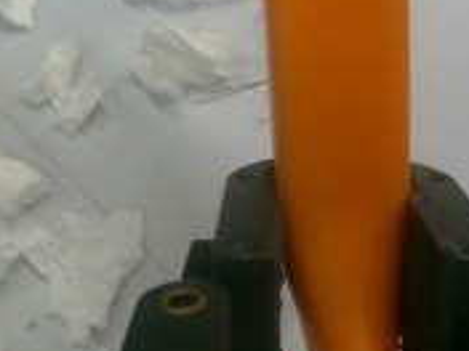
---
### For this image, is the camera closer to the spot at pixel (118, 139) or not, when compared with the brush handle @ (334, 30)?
No

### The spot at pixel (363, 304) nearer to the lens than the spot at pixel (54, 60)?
Yes

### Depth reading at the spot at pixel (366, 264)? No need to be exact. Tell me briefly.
90 millimeters or so.

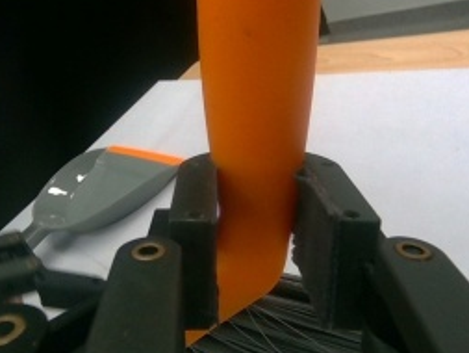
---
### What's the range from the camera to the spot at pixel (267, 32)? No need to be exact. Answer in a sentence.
It's 79 millimeters away.

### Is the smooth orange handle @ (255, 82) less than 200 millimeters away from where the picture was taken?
Yes

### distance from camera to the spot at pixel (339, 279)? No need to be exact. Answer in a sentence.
It's roughly 79 millimeters from the lens.

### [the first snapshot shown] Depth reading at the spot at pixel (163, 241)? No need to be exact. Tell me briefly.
Estimated at 227 millimeters.

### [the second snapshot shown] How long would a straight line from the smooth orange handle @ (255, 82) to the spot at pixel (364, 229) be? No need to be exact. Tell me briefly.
36 millimeters

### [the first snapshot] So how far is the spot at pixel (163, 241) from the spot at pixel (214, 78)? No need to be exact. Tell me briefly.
Just about 79 millimeters.

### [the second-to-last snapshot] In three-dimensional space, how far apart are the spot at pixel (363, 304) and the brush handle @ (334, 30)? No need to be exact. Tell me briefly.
Around 43 millimeters, point to point.

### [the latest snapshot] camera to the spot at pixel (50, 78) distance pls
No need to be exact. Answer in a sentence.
The camera is 758 millimeters from the spot at pixel (50, 78).

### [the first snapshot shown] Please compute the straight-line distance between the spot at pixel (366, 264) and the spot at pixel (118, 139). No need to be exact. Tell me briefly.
About 181 millimeters.

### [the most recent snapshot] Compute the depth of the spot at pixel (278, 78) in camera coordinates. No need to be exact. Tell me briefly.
Maybe 83 millimeters.

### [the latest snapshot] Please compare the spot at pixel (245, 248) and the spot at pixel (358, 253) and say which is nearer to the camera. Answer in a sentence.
The spot at pixel (358, 253) is closer.

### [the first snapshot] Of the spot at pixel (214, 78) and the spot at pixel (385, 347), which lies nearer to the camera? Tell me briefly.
Going with the spot at pixel (385, 347).

